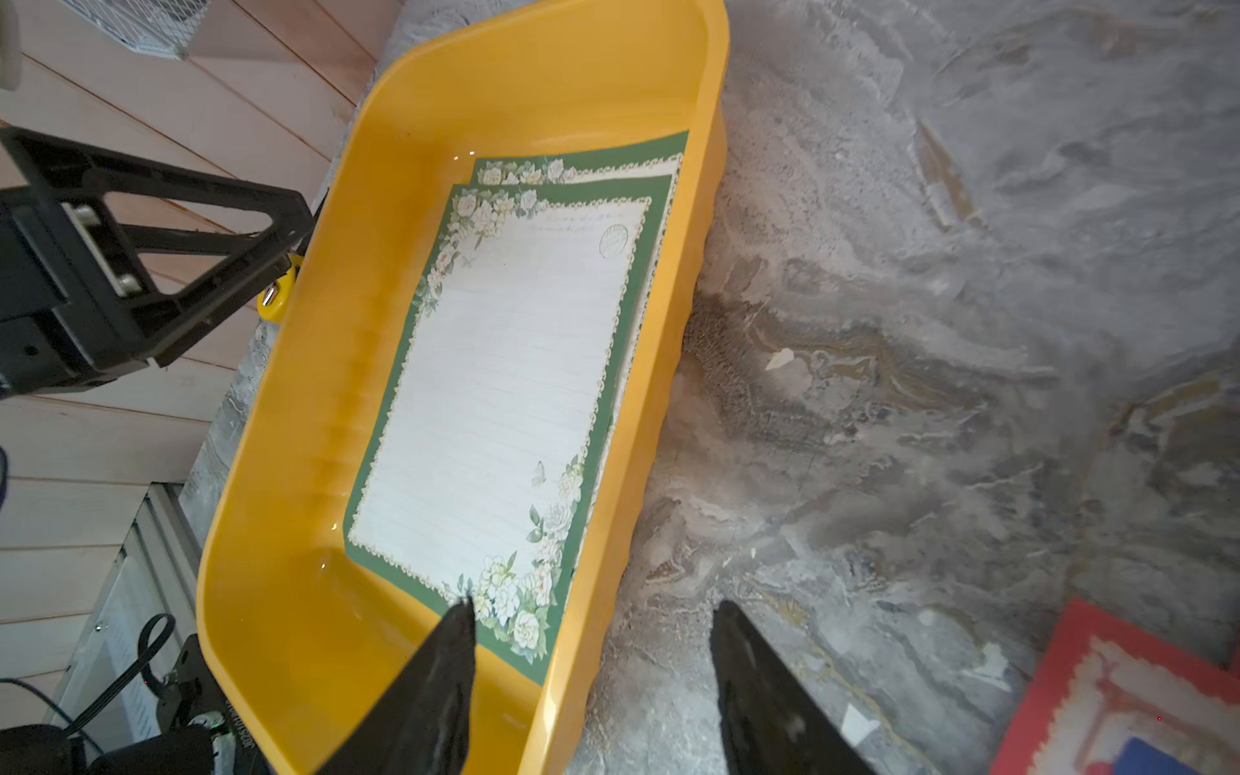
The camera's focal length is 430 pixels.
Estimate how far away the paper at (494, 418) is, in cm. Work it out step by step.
Physical span: about 26.4 cm
Edge pixels: (443, 606), (568, 154)
Span in the image = sqrt((568 - 443)^2 + (606 - 154)^2) = 469 px
Depth = focal length * physical span / span in the image = 430 * 26.4 / 469 = 24.2 cm
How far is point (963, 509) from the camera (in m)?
0.15
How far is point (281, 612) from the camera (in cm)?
25.3
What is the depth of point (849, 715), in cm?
15.5
